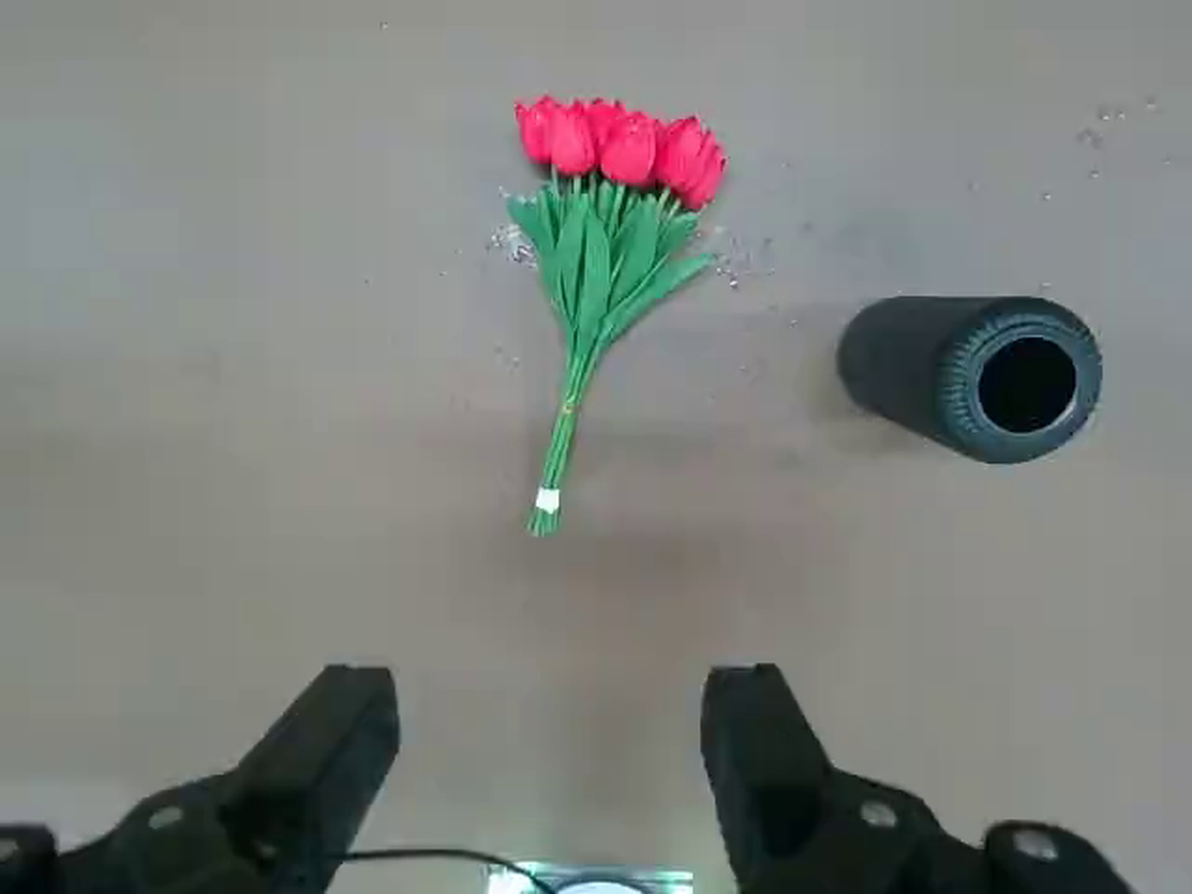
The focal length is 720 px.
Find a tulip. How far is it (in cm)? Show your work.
Position in the image: (626, 157)
Edges: (627, 116), (627, 183)
Size in the image = 183 − 116 = 67 px
True size ≈ 4.9 cm
Distance = focal length × true size / size in the image = 720 × 4.9 / 67 = 52.7 cm
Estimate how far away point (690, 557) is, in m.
0.623
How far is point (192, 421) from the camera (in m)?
0.603
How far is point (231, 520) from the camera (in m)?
0.622
